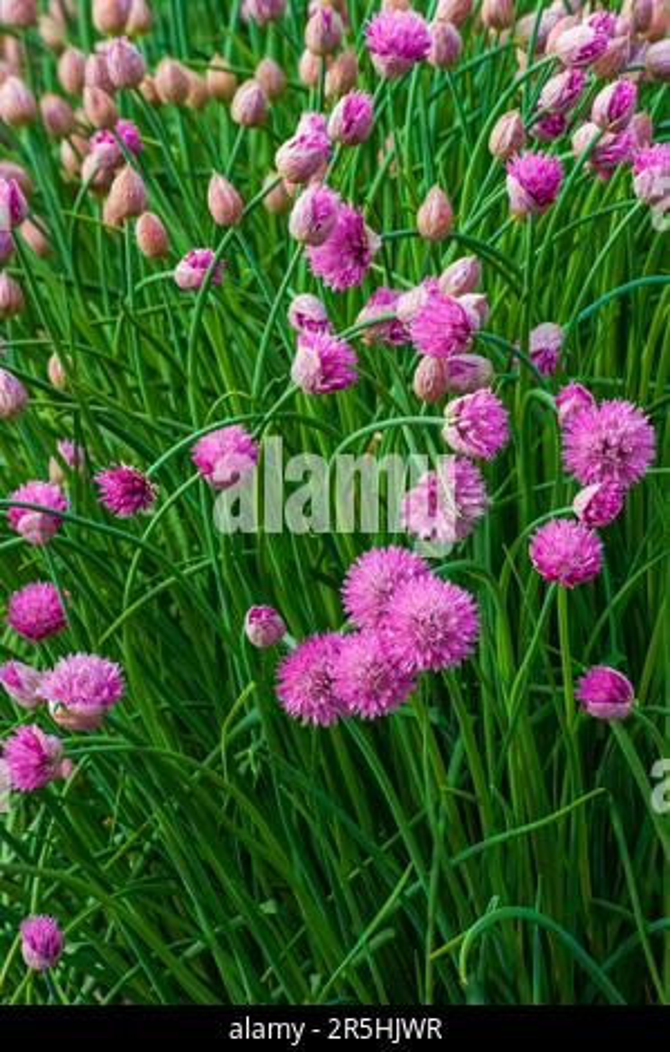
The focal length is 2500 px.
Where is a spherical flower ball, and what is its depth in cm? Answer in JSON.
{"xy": [312, 681], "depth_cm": 87.6}
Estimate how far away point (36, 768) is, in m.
0.86
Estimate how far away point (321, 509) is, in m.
0.97
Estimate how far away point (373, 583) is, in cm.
84.1
